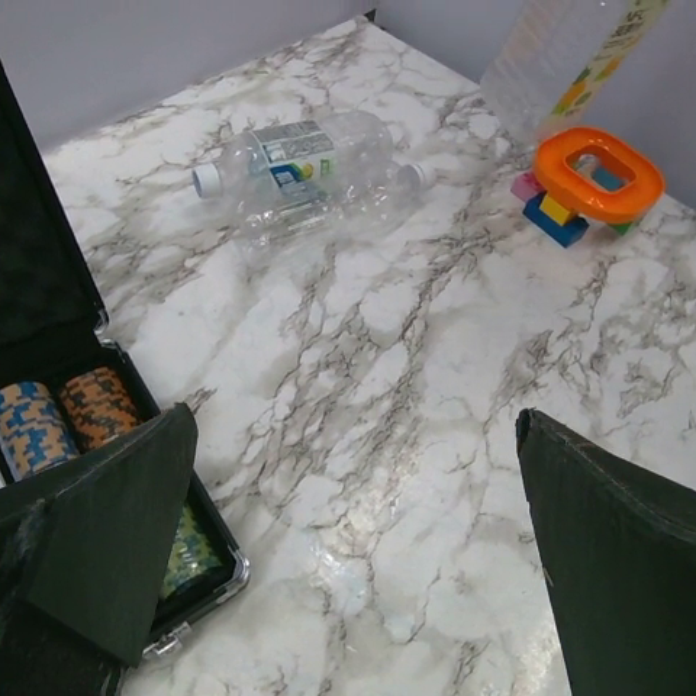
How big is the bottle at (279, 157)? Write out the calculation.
Actual span ≈ 19.9 cm
Edge pixels: (193, 181), (385, 128)
Span in pixels = √((385 − 193)² + (181 − 128)²) = 199 px
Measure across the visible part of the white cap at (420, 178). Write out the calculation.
Actual span ≈ 4.2 cm
Edge pixels: (396, 178), (435, 178)
Span in pixels = 435 − 396 = 39 px
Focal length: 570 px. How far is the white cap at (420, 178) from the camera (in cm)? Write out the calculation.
Depth = focal length × actual span ÷ span in pixels = 570 × 4.2 ÷ 39 = 61.4 cm
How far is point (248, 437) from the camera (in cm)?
43.0
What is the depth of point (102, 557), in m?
0.101
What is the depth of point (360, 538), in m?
0.401
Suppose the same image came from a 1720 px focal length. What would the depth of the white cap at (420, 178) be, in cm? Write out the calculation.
Depth = focal length × actual span ÷ span in pixels = 1720 × 4.2 ÷ 39 = 185.2 cm
